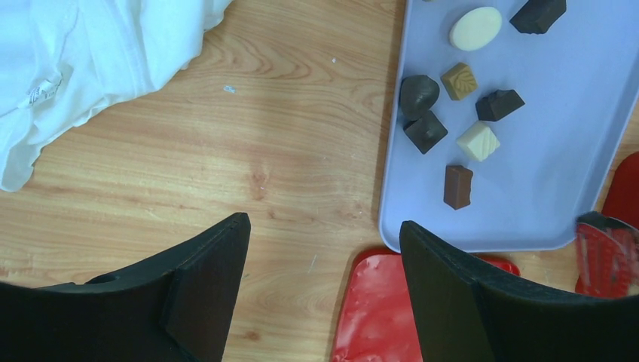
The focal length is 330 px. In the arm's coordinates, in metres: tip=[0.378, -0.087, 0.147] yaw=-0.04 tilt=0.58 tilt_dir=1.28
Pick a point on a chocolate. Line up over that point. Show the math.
Chocolate: pixel (458, 173)
Going straight down, the gripper lands at: (301, 157)
Gap right in the picture ≈ 0.134 m
Gap up in the picture ≈ -0.013 m
Picture right, in the arm's axes = (cos(yaw), sin(yaw)) = (cos(-0.04), sin(-0.04)) = (0.999, -0.040)
Picture up, in the arm's axes = (-sin(yaw), cos(yaw)) = (0.040, 0.999)
Move = gap right * picture right + gap up * picture up = 0.134 * (0.999, -0.040) + (-0.013) * (0.040, 0.999) = (0.133, -0.018) m
New position = tip + move = (0.378, -0.087) + (0.133, -0.018) = (0.511, -0.105) m
Length of the move = sqrt(0.133^2 + (-0.018)^2) = 0.134 m
Lined up to begin with (within 0.02 m)? 0.134 >= 0.02, so no
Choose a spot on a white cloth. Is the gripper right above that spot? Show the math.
White cloth: pixel (94, 52)
Going straight down, the gripper lands at: (301, 157)
Gap right in the picture ≈ -0.117 m
Gap up in the picture ≈ 0.076 m
Picture right, in the arm's axes = (cos(yaw), sin(yaw)) = (cos(-0.04), sin(-0.04)) = (0.999, -0.040)
Picture up, in the arm's axes = (-sin(yaw), cos(yaw)) = (0.040, 0.999)
Move = gap right * picture right + gap up * picture up = -0.117 * (0.999, -0.040) + 0.076 * (0.040, 0.999) = (-0.114, 0.081) m
New position = tip + move = (0.378, -0.087) + (-0.114, 0.081) = (0.264, -0.006) m
Length of the move = sqrt((-0.114)^2 + 0.081^2) = 0.140 m
Lined up (within 0.02 m)? 0.140 >= 0.02, so no
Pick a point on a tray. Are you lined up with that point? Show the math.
Tray: pixel (569, 68)
Going straight down, the gripper lands at: (301, 157)
Gap right in the picture ≈ 0.230 m
Gap up in the picture ≈ 0.075 m
Picture right, in the arm's axes = (cos(yaw), sin(yaw)) = (cos(-0.04), sin(-0.04)) = (0.999, -0.040)
Picture up, in the arm's axes = (-sin(yaw), cos(yaw)) = (0.040, 0.999)
Move = gap right * picture right + gap up * picture up = 0.230 * (0.999, -0.040) + 0.075 * (0.040, 0.999) = (0.233, 0.066) m
New position = tip + move = (0.378, -0.087) + (0.233, 0.066) = (0.611, -0.021) m
Length of the move = sqrt(0.233^2 + 0.066^2) = 0.242 m
Lined up (within 0.02 m)? 0.242 >= 0.02, so no
